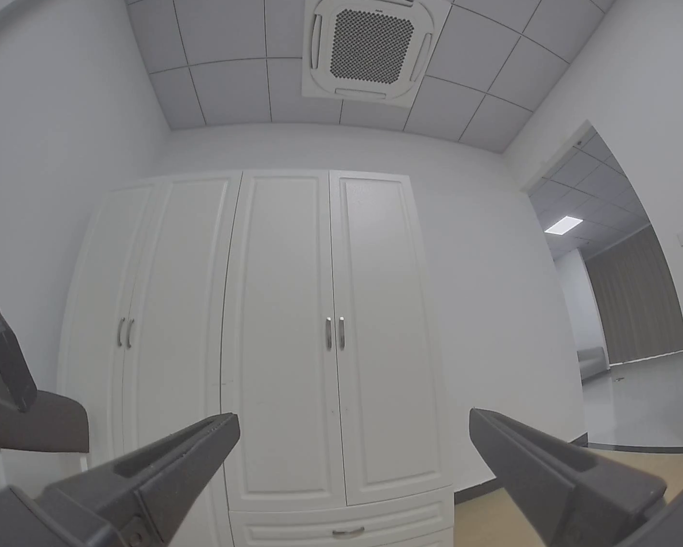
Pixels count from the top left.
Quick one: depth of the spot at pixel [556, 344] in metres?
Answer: ~1.54 metres.
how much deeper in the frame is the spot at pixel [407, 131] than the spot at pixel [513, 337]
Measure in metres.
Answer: ~0.68 metres.
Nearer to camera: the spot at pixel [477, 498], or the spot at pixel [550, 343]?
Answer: The spot at pixel [477, 498].
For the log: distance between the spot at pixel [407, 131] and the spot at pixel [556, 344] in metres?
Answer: ~2.28 metres.
